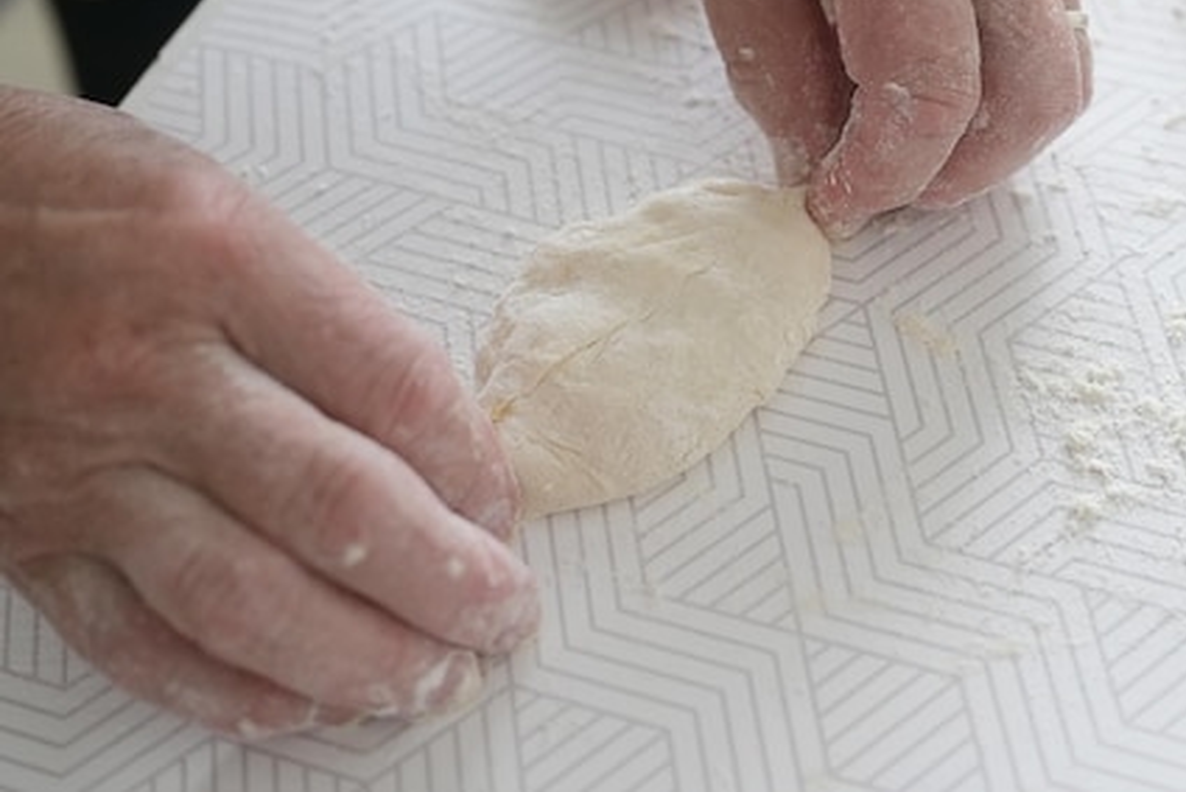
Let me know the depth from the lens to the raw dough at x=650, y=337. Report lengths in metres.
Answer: 0.720 m.
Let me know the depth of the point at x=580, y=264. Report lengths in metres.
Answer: 0.740 m.
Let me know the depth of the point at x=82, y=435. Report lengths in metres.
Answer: 0.621 m.
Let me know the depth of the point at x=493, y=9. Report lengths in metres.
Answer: 0.843 m.
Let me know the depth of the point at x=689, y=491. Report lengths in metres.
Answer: 0.709 m.
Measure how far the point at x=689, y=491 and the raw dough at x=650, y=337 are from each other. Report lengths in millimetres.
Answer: 42 mm.
